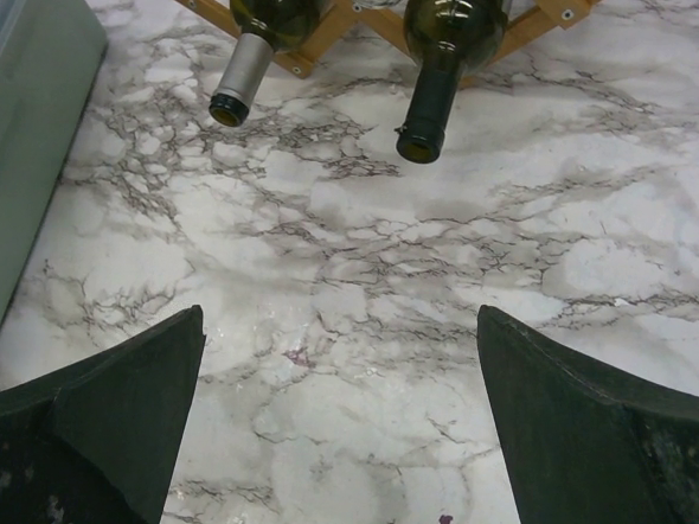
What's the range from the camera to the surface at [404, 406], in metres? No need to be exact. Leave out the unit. 0.32
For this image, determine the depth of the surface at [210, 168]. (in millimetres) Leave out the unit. 436
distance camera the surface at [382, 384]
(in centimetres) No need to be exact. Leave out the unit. 33
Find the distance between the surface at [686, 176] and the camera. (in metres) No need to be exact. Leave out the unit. 0.34
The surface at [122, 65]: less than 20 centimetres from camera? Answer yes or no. no
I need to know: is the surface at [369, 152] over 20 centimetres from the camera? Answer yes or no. yes
